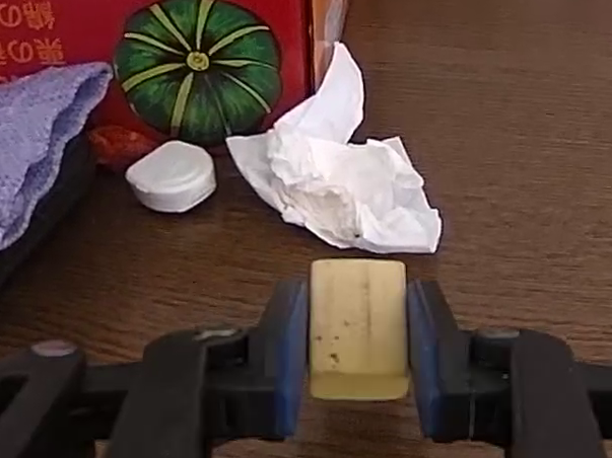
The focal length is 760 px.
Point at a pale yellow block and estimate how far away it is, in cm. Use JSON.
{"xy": [358, 331], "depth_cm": 12.3}
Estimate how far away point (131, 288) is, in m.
0.214
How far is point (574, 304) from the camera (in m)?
0.206
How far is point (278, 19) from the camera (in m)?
0.235
